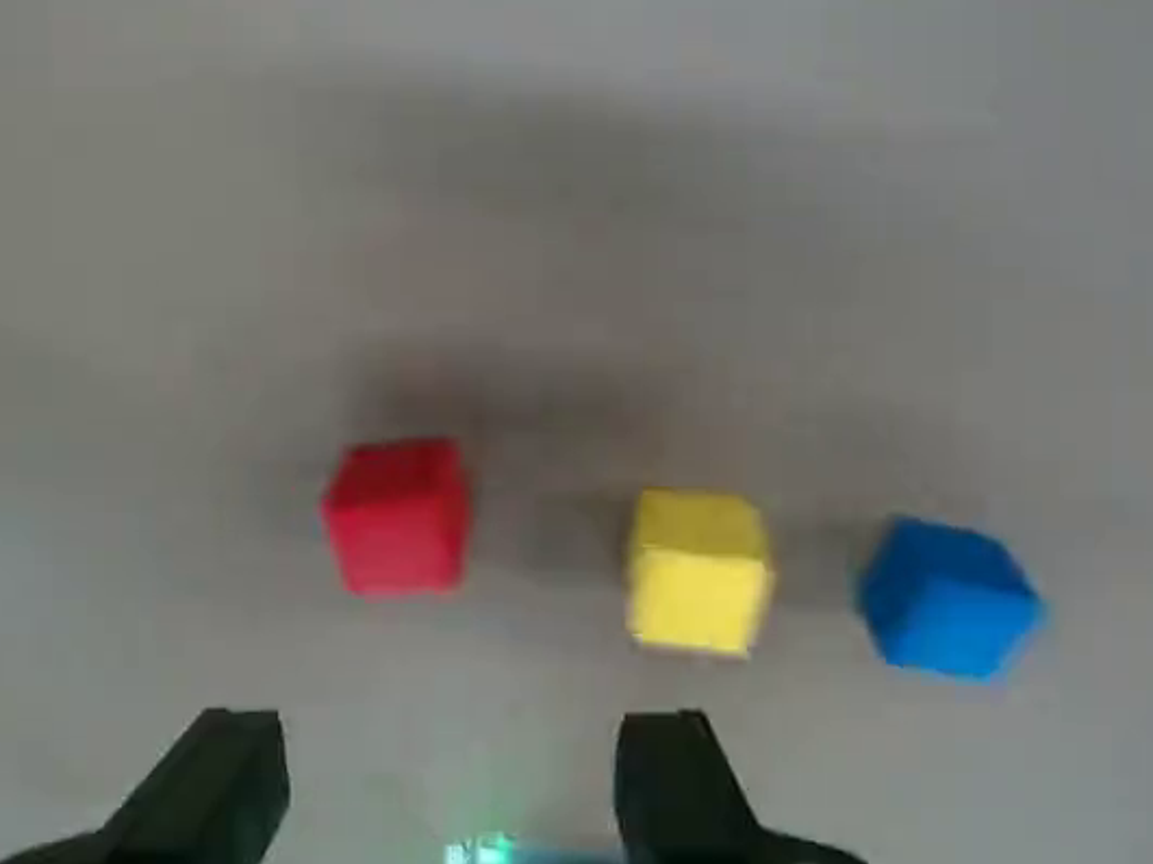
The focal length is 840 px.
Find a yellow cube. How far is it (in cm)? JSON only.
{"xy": [695, 569], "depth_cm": 34.2}
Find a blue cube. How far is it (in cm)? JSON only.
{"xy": [947, 598], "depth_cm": 34.3}
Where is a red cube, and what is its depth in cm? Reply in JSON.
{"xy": [398, 515], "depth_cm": 33.6}
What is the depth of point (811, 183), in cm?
30.9
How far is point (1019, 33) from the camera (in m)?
0.28
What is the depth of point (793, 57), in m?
0.29
